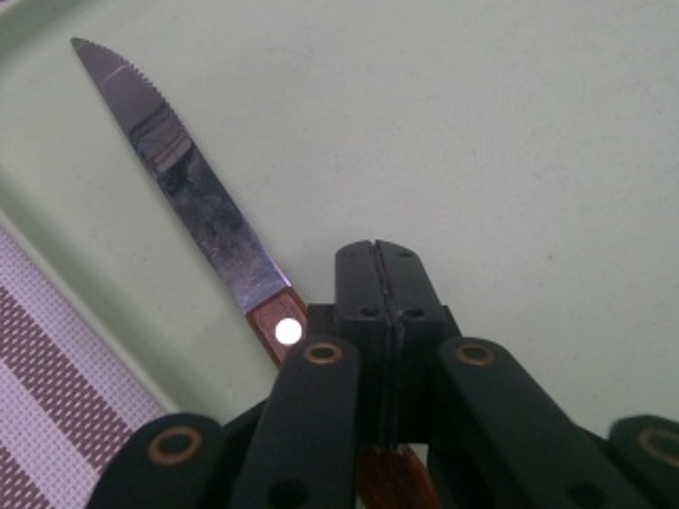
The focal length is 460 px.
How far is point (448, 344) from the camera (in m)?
0.07
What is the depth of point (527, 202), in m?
0.13
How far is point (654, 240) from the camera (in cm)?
12.2
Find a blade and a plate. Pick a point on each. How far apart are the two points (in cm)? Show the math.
Blade: pixel (177, 164), depth ≈ 12.9 cm
Plate: pixel (529, 136), depth ≈ 13.3 cm
Gap in the image plane ≈ 10.1 cm
Depth gap = 13.3 - 12.9 = 0.4 cm
Distance = √(gap in the image plane² + depth gap²) = √(10.1² + 0.4²) = 10.1 cm
